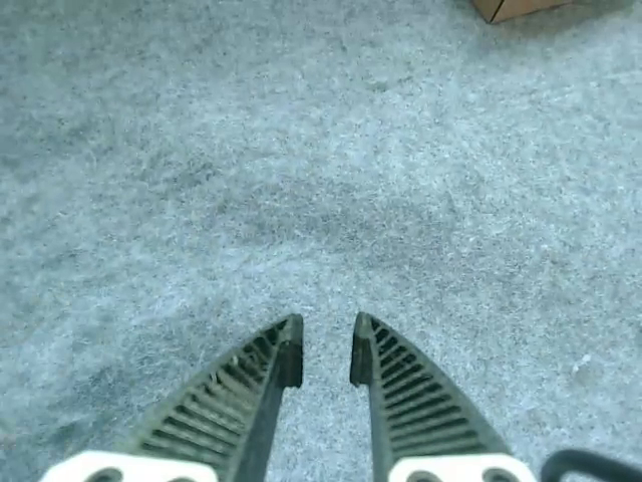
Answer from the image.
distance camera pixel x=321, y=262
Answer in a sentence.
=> It's about 23.8 cm away.
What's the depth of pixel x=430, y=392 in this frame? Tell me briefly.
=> Depth: 9.5 cm.
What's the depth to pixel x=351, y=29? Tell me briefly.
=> 30.8 cm from the camera.
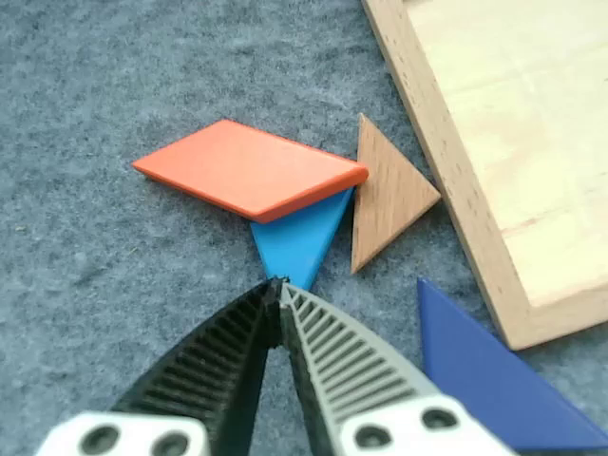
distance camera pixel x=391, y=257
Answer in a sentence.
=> It's about 12.9 cm away.
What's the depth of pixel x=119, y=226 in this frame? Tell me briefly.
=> Depth: 14.2 cm.
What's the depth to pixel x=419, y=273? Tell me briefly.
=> 12.7 cm from the camera.
